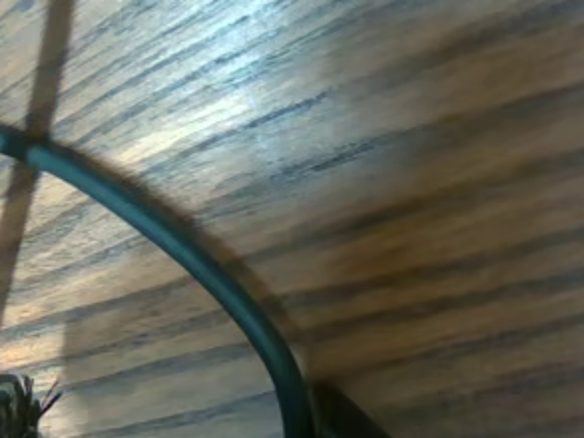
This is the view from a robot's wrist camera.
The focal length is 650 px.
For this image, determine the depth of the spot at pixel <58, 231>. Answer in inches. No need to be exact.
4
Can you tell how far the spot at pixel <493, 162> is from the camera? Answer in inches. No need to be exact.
3
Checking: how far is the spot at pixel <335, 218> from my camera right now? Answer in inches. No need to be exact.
4
